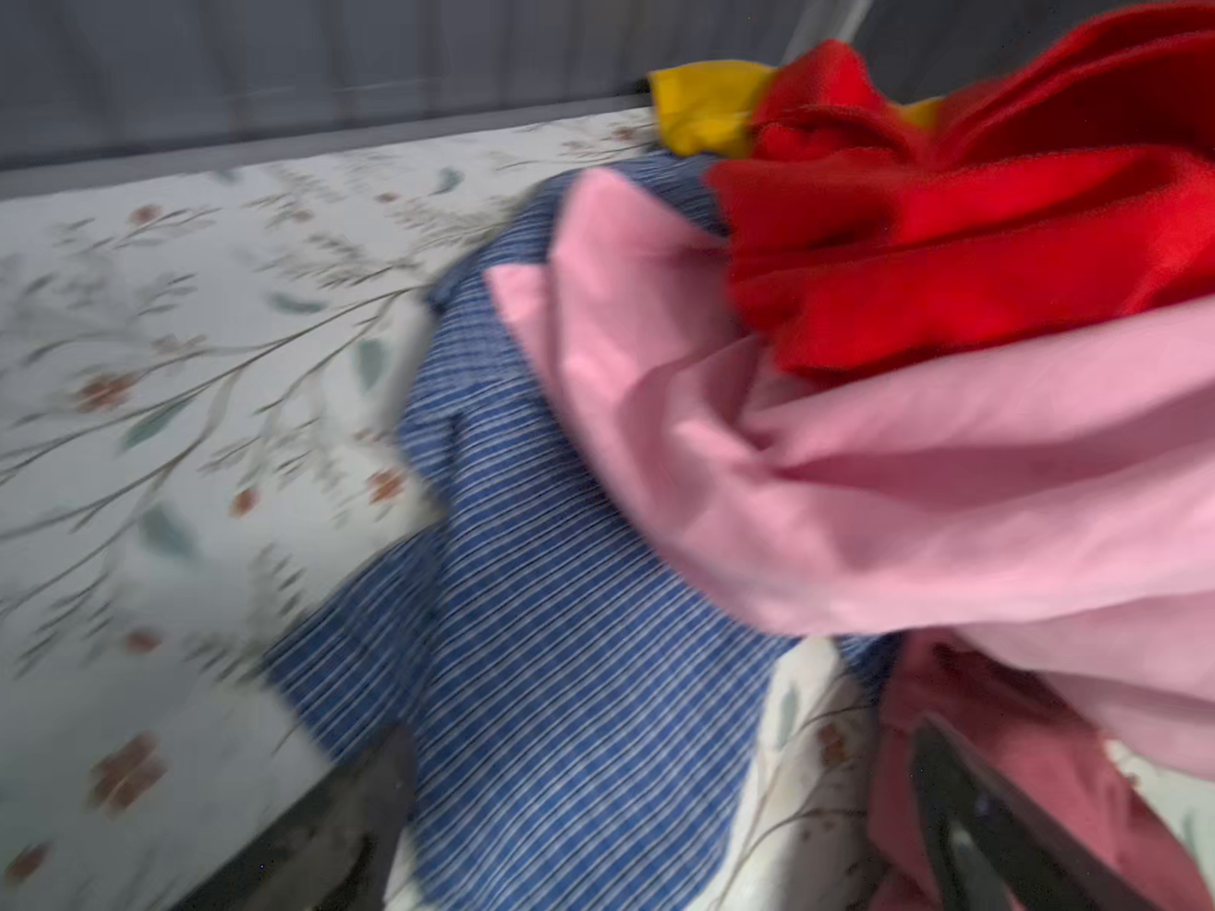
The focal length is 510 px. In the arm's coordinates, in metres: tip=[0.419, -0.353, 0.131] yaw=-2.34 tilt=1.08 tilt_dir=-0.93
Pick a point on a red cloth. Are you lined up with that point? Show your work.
Red cloth: pixel (1118, 181)
Spot straight below the gripper: (572, 785)
Offset right in the image ≈ 0.086 m
Offset up in the image ≈ 0.097 m
Image right, in the arm's axes = (cos(yaw), sin(yaw)) = (cos(-2.34), sin(-2.34)) = (-0.696, -0.718)
Image up, in the arm's axes = (-sin(yaw), cos(yaw)) = (0.718, -0.696)
Move = offset right × image right + offset up × image up = 0.086 × (-0.696, -0.718) + 0.097 × (0.718, -0.696) = (0.010, -0.129) m
Goal = tip + move = (0.419, -0.353) + (0.010, -0.129) = (0.429, -0.482) m
Distance to move = √(0.010² + (-0.129)²) = 0.129 m
Lined up (within 0.02 m)? 0.129 ≥ 0.02, so no
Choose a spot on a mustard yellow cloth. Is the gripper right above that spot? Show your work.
Mustard yellow cloth: pixel (708, 96)
Spot straight below the gripper: (572, 785)
Offset right in the image ≈ 0.064 m
Offset up in the image ≈ 0.425 m
Image right, in the arm's axes = (cos(yaw), sin(yaw)) = (cos(-2.34), sin(-2.34)) = (-0.696, -0.718)
Image up, in the arm's axes = (-sin(yaw), cos(yaw)) = (0.718, -0.696)
Move = offset right × image right + offset up × image up = 0.064 × (-0.696, -0.718) + 0.425 × (0.718, -0.696) = (0.261, -0.342) m
Goal = tip + move = (0.419, -0.353) + (0.261, -0.342) = (0.680, -0.695) m
Distance to move = √(0.261² + (-0.342)²) = 0.430 m
Lined up (within 0.02 m)? 0.430 ≥ 0.02, so no
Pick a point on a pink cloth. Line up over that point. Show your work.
Pink cloth: pixel (1143, 466)
Spot straight below the gripper: (572, 785)
Offset right in the image ≈ 0.097 m
Offset up in the image ≈ 0.048 m
Image right, in the arm's axes = (cos(yaw), sin(yaw)) = (cos(-2.34), sin(-2.34)) = (-0.696, -0.718)
Image up, in the arm's axes = (-sin(yaw), cos(yaw)) = (0.718, -0.696)
Move = offset right × image right + offset up × image up = 0.097 × (-0.696, -0.718) + 0.048 × (0.718, -0.696) = (-0.033, -0.103) m
Goal = tip + move = (0.419, -0.353) + (-0.033, -0.103) = (0.386, -0.456) m
Distance to move = √((-0.033)² + (-0.103)²) = 0.108 m
Already lined up (within 0.02 m)? 0.108 ≥ 0.02, so no
